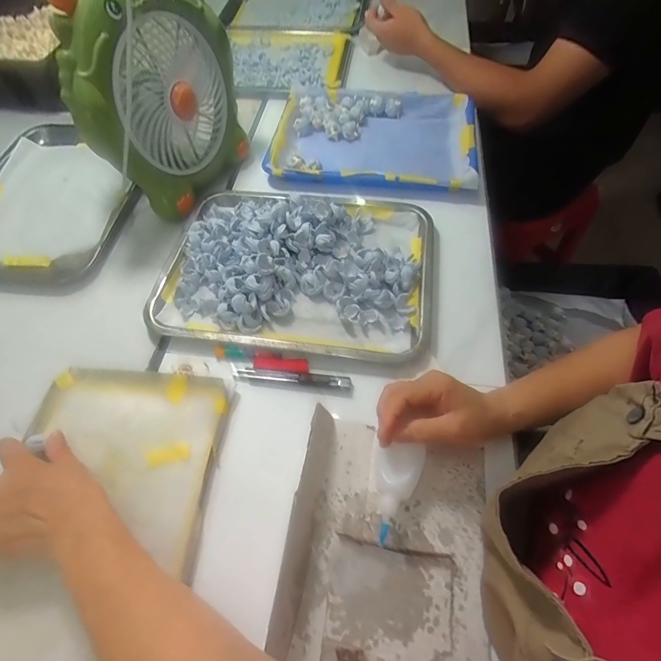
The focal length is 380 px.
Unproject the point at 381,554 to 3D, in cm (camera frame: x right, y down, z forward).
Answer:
(4.5, 19.8, 33.7)

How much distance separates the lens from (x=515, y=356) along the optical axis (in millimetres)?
819

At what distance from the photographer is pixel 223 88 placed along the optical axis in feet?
1.842

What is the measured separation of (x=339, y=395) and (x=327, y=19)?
99.2 cm

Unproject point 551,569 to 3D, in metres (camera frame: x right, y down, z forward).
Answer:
(0.148, 0.160, 0.255)

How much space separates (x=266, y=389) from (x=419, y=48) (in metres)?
0.731

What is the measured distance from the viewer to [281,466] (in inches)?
16.01

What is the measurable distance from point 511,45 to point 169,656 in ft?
6.500

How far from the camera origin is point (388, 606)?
31.9cm

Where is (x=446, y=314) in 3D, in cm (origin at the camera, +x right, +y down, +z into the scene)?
(14.0, -1.9, 46.3)

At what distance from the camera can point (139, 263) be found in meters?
0.577

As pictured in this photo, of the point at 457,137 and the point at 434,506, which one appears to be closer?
the point at 434,506

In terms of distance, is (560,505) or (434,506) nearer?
(560,505)

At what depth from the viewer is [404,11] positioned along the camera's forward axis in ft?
2.220

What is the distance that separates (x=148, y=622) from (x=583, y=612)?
0.868ft

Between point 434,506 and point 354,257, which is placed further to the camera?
point 354,257

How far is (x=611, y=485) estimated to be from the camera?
0.809 feet

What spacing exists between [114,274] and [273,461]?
1.215ft

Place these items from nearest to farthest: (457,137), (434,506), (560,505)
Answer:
(560,505)
(434,506)
(457,137)

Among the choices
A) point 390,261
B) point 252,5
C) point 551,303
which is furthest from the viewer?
point 252,5

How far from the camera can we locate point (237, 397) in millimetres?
430

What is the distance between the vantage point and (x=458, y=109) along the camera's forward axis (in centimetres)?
66.4

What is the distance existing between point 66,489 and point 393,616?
308 mm
